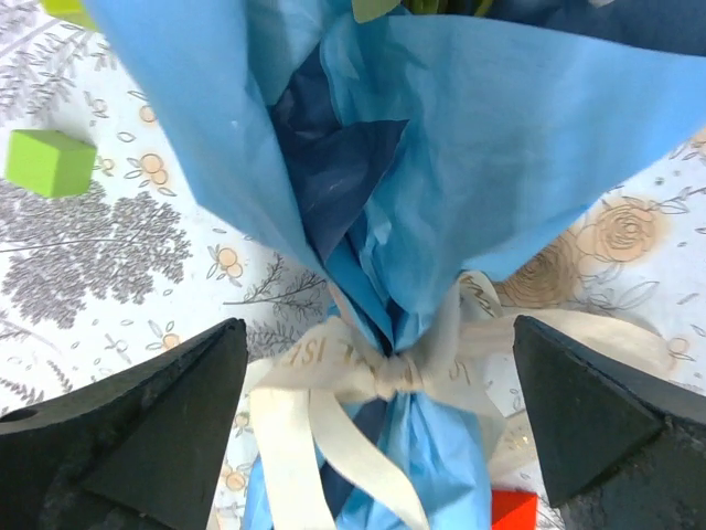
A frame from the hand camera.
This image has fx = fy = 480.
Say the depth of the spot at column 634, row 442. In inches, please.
about 3 inches

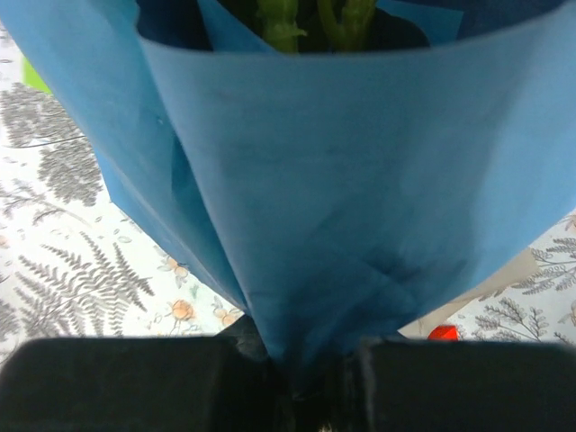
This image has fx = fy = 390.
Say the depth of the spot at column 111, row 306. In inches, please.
about 13 inches

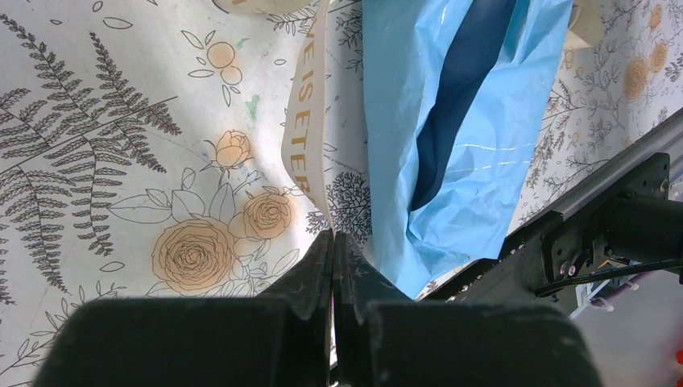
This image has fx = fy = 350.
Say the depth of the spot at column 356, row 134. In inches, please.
about 8 inches

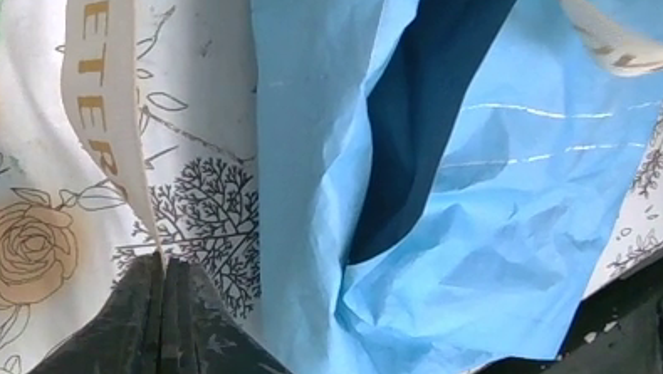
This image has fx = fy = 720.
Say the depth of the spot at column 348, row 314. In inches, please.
about 7 inches

